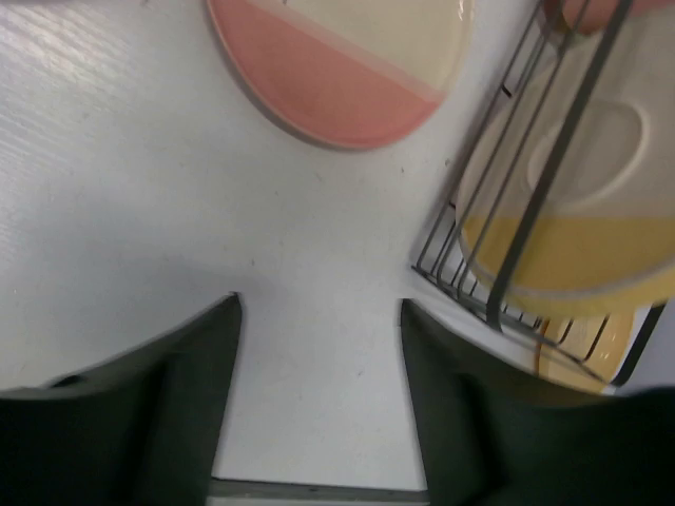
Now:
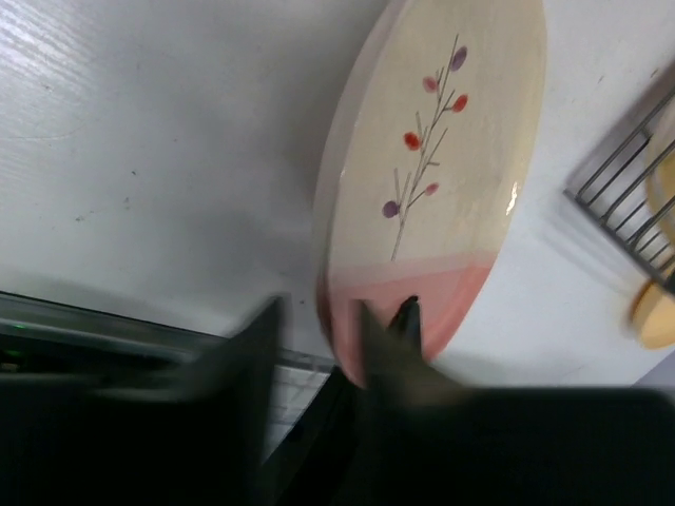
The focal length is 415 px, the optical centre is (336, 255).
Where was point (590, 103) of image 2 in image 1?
[401, 191]
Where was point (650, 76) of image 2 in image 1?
[444, 166]
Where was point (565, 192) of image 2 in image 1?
[412, 266]
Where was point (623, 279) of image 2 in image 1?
[512, 346]
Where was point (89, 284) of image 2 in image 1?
out of view
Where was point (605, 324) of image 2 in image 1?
hidden
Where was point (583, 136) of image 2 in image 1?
[408, 218]
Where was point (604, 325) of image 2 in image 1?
hidden
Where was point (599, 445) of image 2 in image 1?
on the gripper
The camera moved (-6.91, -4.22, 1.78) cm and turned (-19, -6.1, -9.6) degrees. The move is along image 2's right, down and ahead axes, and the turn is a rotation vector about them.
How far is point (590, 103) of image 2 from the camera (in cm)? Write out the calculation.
Same point in image 1: (401, 191)
Lens distortion: small
Corrected for the turn = (401, 191) rotated by (19, 6.1, 9.6) degrees = (481, 52)
Parallax in x = 481 − 590 = -109 px
Pixels from centre = 481 − 336 = 145 px
Depth = (focal length × move right − pixels from centre × move ahead) / parallax = (415 × (-6.91) − 145 × 1.78) / (-109) = (-2867.65 − 258.1) / (-109) = -3125.75 / (-109) = 28.7 cm
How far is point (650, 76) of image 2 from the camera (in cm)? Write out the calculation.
Same point in image 1: (444, 166)
Lens distortion: small
Corrected for the turn = (444, 166) rotated by (19, 6.1, 9.6) degrees = (540, 27)
Parallax in x = 540 − 650 = -110 px
Pixels from centre = 540 − 336 = 204 px
Depth = (focal length × move right − pixels from centre × move ahead) / parallax = (415 × (-6.91) − 204 × 1.78) / (-110) = (-2867.65 − 363.12) / (-110) = -3230.77 / (-110) = 29.4 cm
